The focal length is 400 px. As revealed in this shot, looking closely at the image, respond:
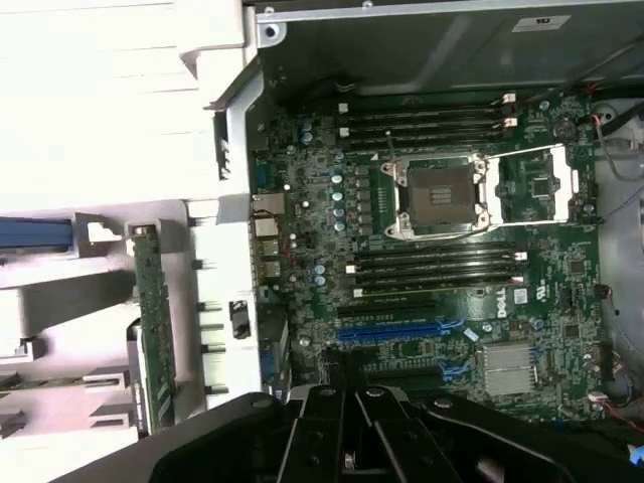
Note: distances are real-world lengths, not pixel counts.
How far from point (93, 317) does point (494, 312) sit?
367 millimetres

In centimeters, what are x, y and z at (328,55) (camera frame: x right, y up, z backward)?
(0.5, 13.0, -26.8)

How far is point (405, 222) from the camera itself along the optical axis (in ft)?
1.136

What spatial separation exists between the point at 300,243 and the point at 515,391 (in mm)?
234

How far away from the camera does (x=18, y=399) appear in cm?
36.2

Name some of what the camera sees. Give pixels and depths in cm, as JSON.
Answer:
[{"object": "green motherboard", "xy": [332, 200], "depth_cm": 34.9}, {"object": "empty CPU socket", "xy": [439, 196], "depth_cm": 35.0}, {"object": "finned heatsink", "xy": [508, 366], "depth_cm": 35.0}]

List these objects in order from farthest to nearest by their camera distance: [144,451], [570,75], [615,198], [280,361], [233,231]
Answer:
1. [615,198]
2. [570,75]
3. [280,361]
4. [233,231]
5. [144,451]

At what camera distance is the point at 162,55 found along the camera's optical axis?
1.184 feet

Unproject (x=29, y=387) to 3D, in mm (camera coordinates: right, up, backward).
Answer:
(-253, -123, -340)

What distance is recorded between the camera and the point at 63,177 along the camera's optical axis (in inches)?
14.37

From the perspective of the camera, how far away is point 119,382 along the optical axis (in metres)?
0.341

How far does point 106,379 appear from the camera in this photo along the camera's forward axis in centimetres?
34.1

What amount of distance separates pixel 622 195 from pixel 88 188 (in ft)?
1.622

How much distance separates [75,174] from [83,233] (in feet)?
0.237

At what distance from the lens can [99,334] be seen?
0.362 metres

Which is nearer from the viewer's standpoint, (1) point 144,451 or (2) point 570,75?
(1) point 144,451

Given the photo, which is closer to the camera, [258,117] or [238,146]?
[238,146]

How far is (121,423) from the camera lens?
0.343 metres
